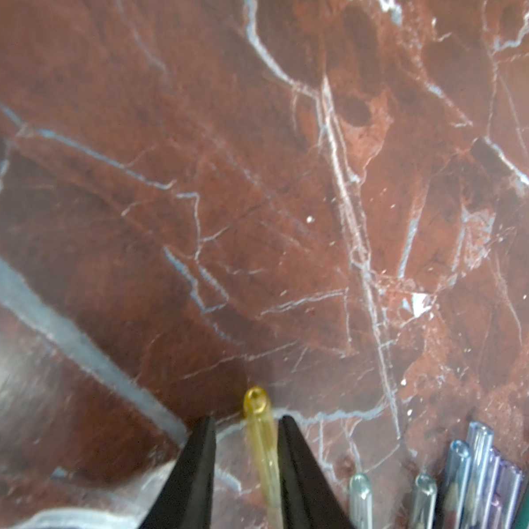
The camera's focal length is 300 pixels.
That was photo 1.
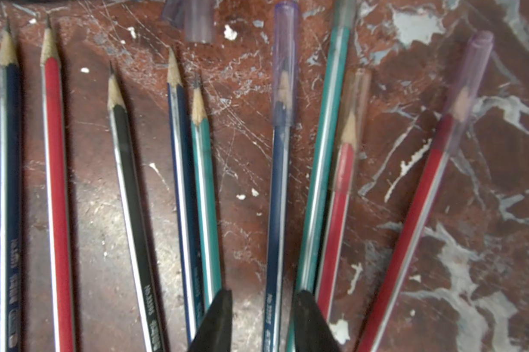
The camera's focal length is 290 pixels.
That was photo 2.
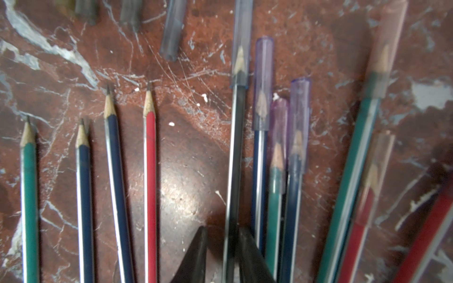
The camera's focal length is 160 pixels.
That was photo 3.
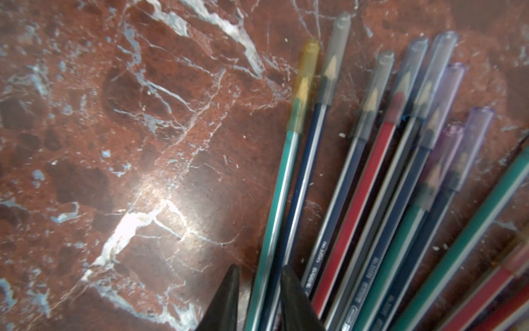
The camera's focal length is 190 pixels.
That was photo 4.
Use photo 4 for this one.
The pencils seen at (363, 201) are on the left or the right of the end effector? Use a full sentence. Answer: The side of the gripper that the pencils seen at (363, 201) is on is the right.
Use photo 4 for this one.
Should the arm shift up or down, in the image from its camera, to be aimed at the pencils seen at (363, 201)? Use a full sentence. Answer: In the camera picture, the vertical way to aim at the pencils seen at (363, 201) is up.
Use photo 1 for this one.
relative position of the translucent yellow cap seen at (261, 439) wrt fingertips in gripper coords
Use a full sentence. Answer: The move that takes the tool tip to the translucent yellow cap seen at (261, 439), in its own frame, is 0.6 centimetres to the right, 1.1 centimetres down and 0.4 centimetres forward.
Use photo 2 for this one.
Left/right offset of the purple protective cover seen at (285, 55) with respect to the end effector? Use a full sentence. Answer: The lateral offset of the purple protective cover seen at (285, 55) from the gripper fingertips is 0.9 centimetres to the right.
